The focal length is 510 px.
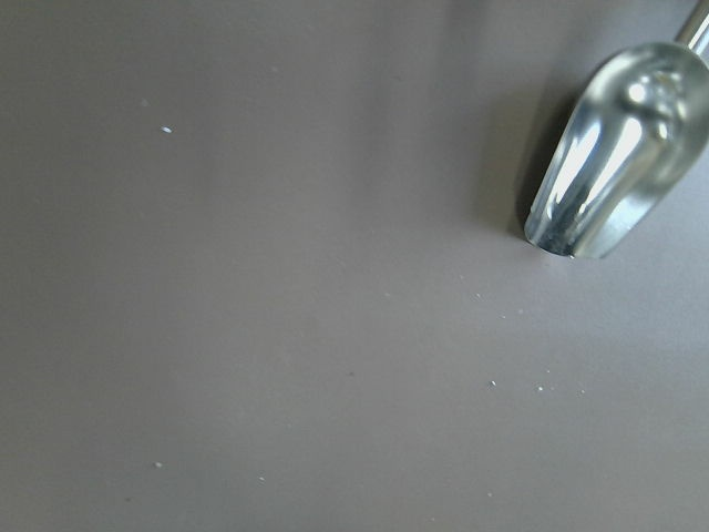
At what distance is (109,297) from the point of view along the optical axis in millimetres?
296

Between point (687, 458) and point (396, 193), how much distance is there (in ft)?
1.116

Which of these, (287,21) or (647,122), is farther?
(647,122)

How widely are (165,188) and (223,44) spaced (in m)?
0.089

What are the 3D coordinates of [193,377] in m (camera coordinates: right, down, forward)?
(-0.100, 0.069, 0.314)

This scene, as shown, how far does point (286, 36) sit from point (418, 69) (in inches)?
3.30

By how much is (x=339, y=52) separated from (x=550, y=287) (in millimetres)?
217

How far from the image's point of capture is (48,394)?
29.4cm

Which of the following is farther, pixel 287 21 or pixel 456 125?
pixel 456 125

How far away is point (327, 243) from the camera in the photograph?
0.324 metres

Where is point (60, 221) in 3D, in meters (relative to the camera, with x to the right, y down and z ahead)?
(-0.164, -0.024, 0.284)

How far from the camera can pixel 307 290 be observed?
1.065 feet

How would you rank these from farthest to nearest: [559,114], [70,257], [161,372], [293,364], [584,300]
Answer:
[584,300], [559,114], [293,364], [161,372], [70,257]

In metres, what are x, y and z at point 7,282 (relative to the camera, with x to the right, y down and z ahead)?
(-0.192, 0.010, 0.281)

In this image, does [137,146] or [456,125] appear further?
[456,125]

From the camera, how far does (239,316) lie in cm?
31.6

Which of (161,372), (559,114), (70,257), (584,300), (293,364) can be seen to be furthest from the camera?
(584,300)

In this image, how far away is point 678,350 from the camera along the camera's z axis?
408 millimetres

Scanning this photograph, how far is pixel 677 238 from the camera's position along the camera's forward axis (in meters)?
0.393

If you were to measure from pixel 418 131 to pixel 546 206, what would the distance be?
3.87 inches

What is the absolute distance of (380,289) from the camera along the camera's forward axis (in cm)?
33.7

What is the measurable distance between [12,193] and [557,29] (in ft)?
1.146

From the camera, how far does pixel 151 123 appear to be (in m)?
0.289
